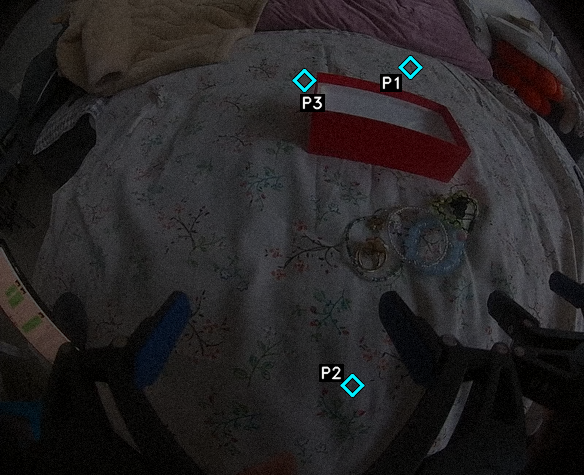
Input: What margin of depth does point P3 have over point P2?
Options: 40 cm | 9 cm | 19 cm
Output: 19 cm
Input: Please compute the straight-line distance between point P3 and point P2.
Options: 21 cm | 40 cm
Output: 40 cm
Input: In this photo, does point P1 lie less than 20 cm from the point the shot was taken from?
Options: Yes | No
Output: No
